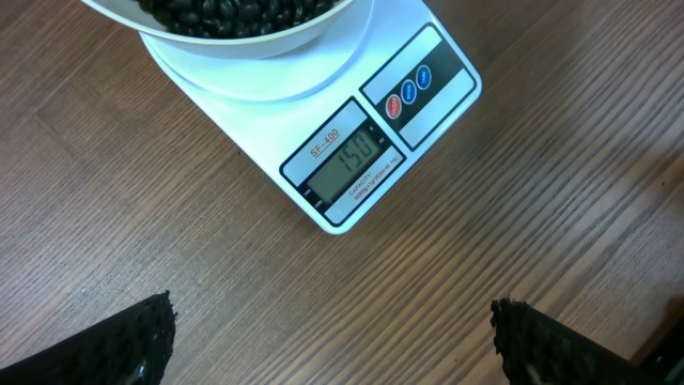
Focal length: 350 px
**From where the camera stands, is pixel 197,367 or pixel 610,316 closer?**
pixel 197,367

**hey which is further back, pixel 475,342 or pixel 177,99**
pixel 475,342

**Give me the depth of pixel 290,282. In cm, please. Leave out the unit.**
24.4

**I want to know how far pixel 519,343 is from the camera. In cm, please. Leave out the unit.**
8.9

**Give me the depth of pixel 307,61. In cm, please. Leave out the unit.**
20.7

